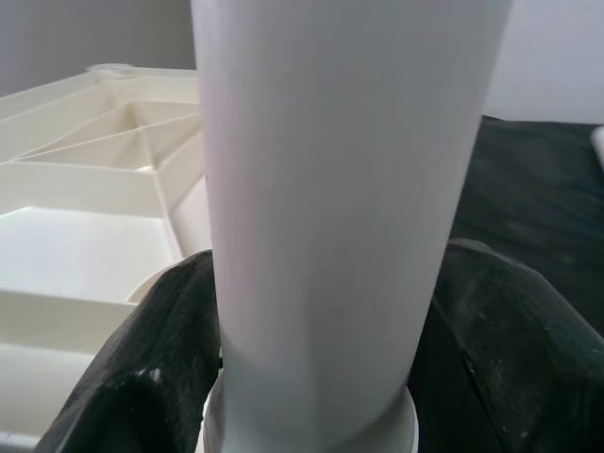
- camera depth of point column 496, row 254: 7 cm
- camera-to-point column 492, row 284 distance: 7 cm
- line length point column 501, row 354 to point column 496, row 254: 2 cm
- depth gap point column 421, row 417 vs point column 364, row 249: 2 cm
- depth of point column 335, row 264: 5 cm
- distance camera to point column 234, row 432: 7 cm
